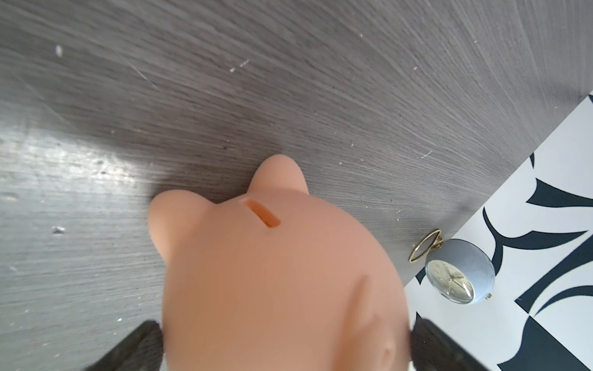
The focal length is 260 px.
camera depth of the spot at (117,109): 9.1 centimetres
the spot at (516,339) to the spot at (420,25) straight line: 60.6 centimetres
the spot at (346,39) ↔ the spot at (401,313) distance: 11.5 centimetres
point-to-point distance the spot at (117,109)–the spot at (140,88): 1.1 centimetres
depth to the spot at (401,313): 9.4 centimetres
